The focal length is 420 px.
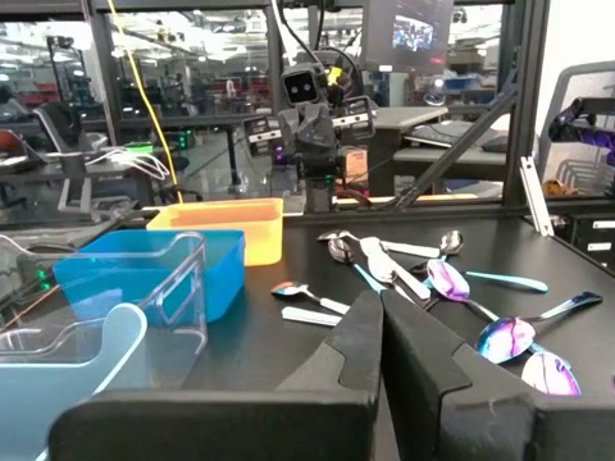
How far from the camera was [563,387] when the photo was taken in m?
0.299

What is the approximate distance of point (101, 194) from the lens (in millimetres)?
3047

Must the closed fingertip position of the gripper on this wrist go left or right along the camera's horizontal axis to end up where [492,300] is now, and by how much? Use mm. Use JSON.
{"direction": "right", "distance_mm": 196}

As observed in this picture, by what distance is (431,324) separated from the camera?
81 millimetres

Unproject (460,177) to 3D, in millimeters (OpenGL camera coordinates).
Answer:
(386, 134, -1021)

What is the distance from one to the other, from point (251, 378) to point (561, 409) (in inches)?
14.28

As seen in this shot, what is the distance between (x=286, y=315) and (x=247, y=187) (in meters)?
3.584

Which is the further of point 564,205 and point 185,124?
point 185,124

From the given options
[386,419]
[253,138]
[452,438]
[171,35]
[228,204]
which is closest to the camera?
[452,438]

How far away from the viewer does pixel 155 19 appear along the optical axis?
334.9cm

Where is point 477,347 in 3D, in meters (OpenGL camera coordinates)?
(0.162, -0.112, -0.383)

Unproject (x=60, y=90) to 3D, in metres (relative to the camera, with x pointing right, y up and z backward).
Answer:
(-1.878, 1.072, -3.299)

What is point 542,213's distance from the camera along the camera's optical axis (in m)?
0.671

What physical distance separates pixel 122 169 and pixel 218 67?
1.763m

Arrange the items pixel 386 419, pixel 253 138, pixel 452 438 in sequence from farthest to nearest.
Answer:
1. pixel 253 138
2. pixel 386 419
3. pixel 452 438

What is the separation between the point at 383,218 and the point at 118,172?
1.750 metres

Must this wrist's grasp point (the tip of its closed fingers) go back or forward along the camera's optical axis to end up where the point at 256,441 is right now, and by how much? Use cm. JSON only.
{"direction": "back", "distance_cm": 7.2}

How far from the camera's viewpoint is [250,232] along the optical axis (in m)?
0.582

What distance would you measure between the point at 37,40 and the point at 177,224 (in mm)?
3374

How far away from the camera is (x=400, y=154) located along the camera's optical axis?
1107 mm

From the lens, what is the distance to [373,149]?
112.2 cm

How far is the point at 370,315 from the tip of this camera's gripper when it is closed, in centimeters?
2.3

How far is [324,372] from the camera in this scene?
6.3cm

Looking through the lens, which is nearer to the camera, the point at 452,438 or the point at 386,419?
the point at 452,438

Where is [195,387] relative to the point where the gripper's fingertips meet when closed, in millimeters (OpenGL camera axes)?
(-114, -115, -254)

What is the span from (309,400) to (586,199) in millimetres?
925

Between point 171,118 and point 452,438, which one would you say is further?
point 171,118
